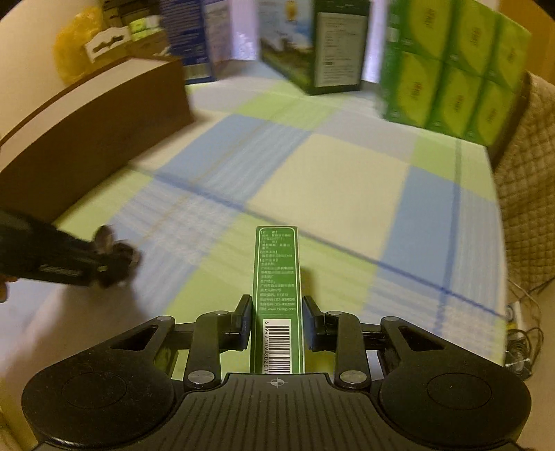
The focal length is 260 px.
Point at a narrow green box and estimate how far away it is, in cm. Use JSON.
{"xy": [278, 274], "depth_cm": 14.0}
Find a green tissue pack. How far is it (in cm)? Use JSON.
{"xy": [451, 69], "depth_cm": 26.9}
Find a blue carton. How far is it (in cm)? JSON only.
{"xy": [191, 35], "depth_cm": 39.0}
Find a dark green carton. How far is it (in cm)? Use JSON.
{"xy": [330, 52], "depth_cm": 36.0}
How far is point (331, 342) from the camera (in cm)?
9.5
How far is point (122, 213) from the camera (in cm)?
27.6
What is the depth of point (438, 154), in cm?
33.0
